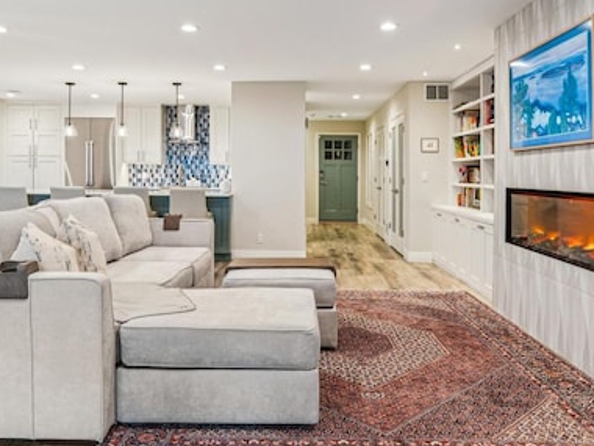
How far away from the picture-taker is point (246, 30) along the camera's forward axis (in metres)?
4.81

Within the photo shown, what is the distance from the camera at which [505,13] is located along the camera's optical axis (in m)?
4.28

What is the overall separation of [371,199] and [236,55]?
6.96m

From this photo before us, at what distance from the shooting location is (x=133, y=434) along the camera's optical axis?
2410mm

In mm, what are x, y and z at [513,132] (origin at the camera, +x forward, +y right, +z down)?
(4217, 1674, -708)

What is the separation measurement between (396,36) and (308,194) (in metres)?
8.74

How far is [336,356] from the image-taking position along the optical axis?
11.6ft

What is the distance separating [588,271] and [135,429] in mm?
2635

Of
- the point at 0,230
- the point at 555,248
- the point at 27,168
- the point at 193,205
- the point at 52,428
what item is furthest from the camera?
the point at 27,168

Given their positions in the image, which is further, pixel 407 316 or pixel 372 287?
pixel 372 287

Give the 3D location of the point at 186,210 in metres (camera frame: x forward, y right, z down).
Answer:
(6.95, -1.43, -0.17)

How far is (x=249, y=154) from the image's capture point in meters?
7.55

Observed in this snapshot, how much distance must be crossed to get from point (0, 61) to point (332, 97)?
16.5ft

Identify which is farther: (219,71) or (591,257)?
(219,71)

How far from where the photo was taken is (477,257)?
556 centimetres

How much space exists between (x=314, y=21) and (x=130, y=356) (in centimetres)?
322

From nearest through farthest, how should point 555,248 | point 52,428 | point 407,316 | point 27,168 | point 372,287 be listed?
1. point 52,428
2. point 555,248
3. point 407,316
4. point 372,287
5. point 27,168

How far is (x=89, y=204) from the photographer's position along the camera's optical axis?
13.9 ft

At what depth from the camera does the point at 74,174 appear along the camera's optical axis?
9.62 meters

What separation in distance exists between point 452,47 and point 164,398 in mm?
4515

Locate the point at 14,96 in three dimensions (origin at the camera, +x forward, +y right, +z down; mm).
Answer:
(8888, -4757, -2137)

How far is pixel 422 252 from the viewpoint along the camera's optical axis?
7575mm

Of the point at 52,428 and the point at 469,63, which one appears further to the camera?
the point at 469,63
